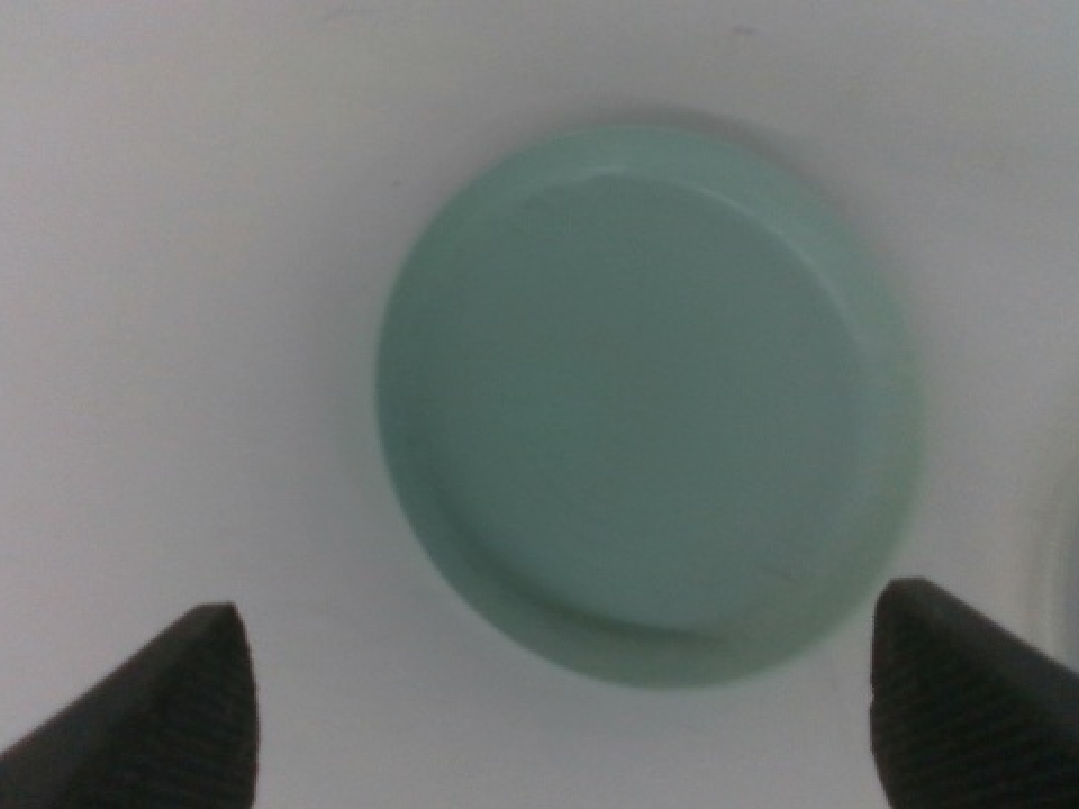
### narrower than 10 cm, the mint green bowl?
no

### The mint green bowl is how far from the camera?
35.7 cm

